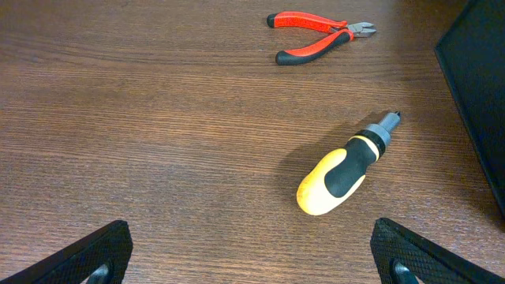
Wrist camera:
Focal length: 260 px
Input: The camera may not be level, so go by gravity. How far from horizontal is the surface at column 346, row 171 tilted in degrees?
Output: 14
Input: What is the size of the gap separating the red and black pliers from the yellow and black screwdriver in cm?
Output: 8.2
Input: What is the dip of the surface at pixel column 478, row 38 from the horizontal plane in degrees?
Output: 89
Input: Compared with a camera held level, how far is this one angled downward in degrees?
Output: 62
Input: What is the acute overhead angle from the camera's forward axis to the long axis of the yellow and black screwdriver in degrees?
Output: 49
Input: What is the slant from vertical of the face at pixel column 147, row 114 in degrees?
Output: 90
